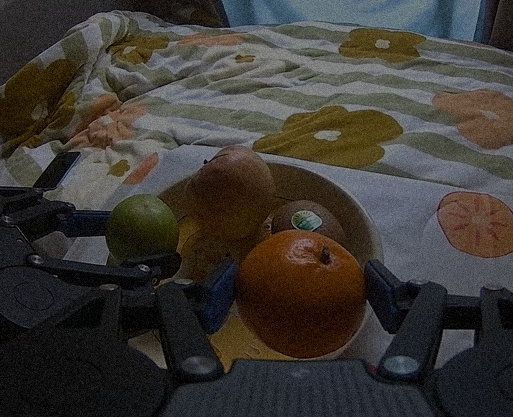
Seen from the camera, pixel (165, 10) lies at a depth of 1.485 meters.
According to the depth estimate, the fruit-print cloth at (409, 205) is 0.285 meters from the camera.
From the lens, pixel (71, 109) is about 0.804 meters away.
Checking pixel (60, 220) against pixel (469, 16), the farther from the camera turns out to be pixel (469, 16).
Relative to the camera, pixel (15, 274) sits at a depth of 0.125 meters.
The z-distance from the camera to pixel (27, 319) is 0.104 meters.
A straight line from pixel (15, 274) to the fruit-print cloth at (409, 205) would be 0.295 meters long.
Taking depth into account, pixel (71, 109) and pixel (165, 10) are 0.997 meters apart.
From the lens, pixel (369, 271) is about 0.122 meters away.
